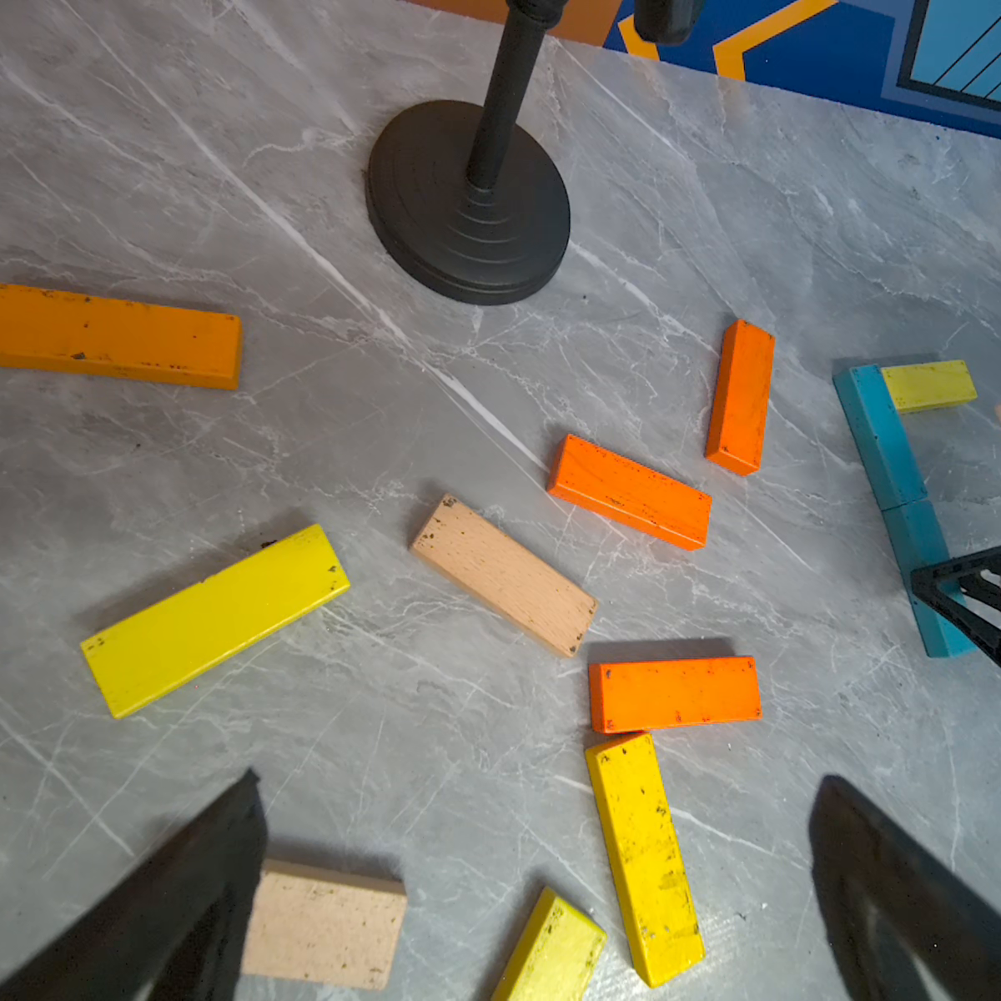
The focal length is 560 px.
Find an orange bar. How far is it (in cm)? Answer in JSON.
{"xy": [601, 481], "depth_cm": 28.9}
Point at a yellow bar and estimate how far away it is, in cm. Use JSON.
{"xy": [185, 634], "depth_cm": 21.1}
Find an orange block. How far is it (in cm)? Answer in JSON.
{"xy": [652, 693], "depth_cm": 27.0}
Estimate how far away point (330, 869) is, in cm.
22.0
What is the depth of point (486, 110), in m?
0.259
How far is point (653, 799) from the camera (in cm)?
25.7
